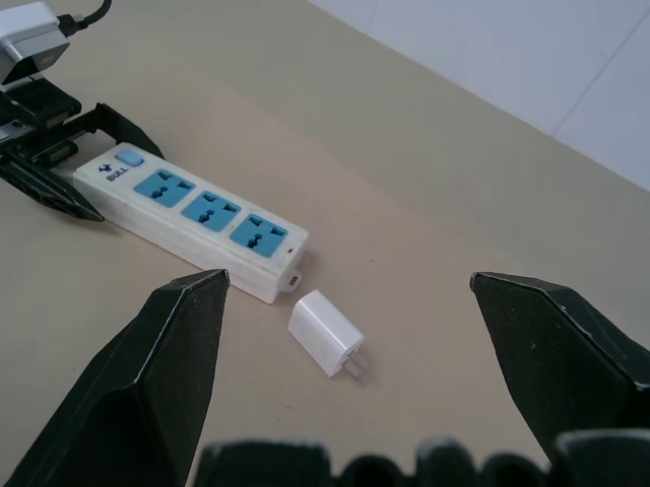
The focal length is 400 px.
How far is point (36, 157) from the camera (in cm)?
27.6
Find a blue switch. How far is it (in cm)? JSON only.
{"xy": [127, 156], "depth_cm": 30.7}
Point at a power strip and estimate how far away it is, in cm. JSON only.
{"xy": [143, 193], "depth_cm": 28.9}
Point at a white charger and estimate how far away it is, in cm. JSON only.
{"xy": [328, 335], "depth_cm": 25.5}
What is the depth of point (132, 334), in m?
0.065
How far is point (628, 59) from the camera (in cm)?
53.7
